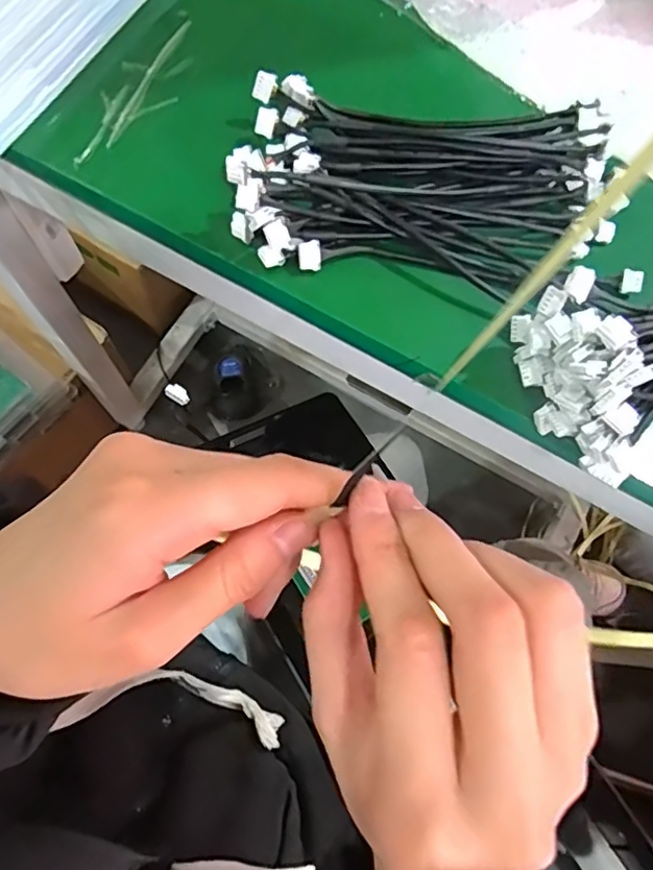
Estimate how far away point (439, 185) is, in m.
0.327
